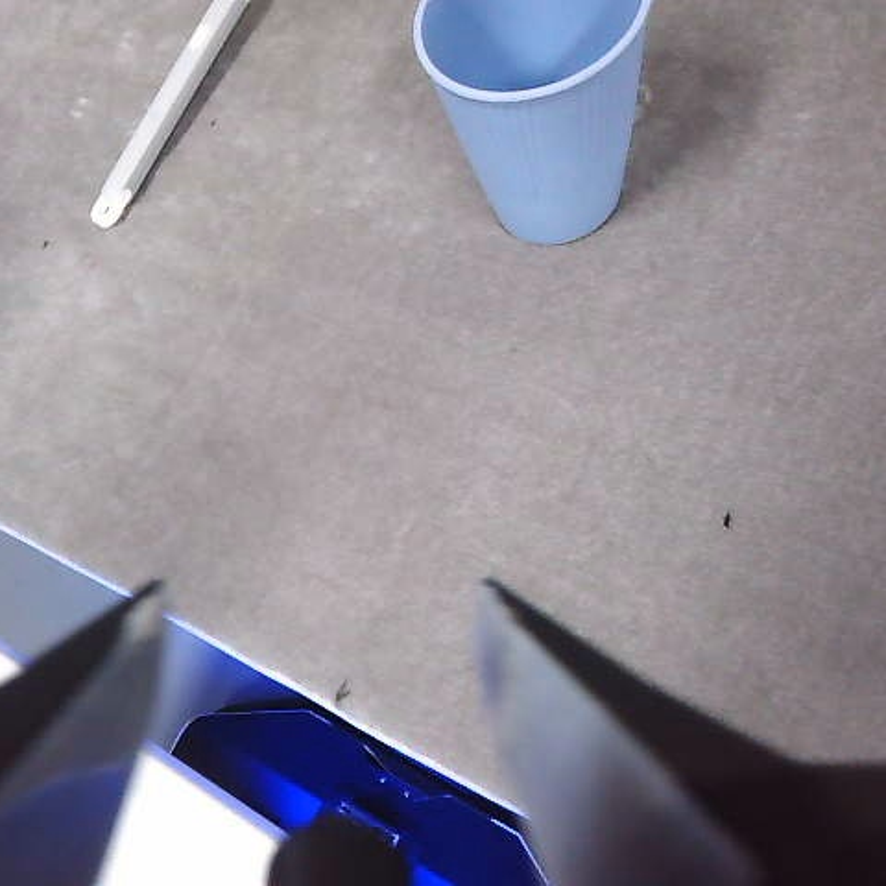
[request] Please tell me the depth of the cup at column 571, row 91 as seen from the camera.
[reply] 272 millimeters
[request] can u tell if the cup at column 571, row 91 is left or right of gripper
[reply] right
